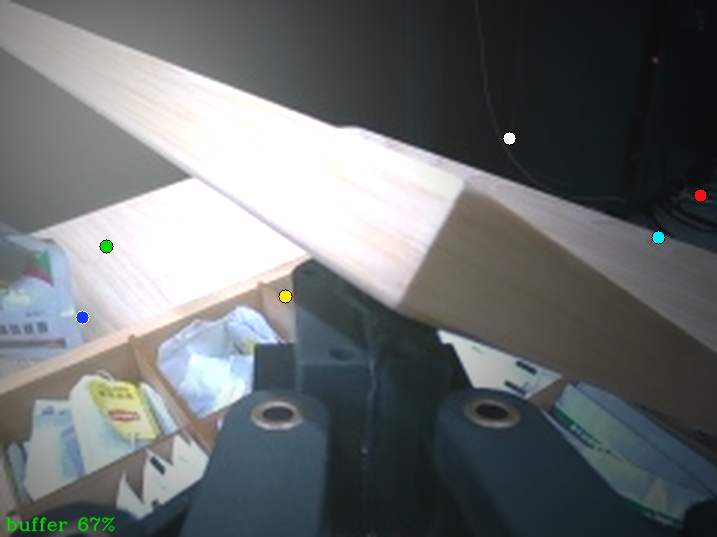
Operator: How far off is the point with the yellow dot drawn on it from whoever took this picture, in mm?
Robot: about 324 mm
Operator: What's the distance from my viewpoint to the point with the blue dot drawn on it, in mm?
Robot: about 431 mm
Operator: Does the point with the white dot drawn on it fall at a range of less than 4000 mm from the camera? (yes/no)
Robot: yes
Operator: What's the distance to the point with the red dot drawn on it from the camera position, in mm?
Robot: about 1930 mm
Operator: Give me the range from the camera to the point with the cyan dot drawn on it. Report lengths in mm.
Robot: about 493 mm
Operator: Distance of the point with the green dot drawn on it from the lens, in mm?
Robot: about 513 mm
